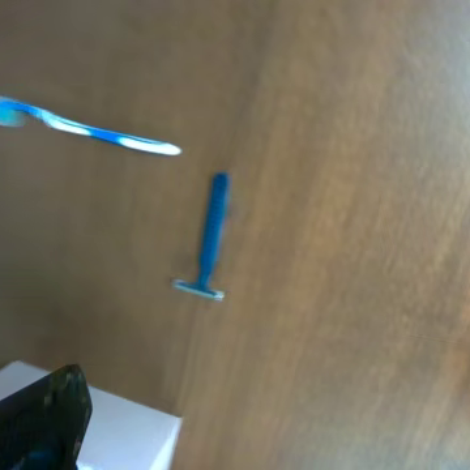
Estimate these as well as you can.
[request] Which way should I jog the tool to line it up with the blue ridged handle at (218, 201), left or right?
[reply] left
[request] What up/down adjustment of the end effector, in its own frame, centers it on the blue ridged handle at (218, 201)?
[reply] down by 0.059 metres
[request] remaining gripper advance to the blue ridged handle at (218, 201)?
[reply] 0.280 metres
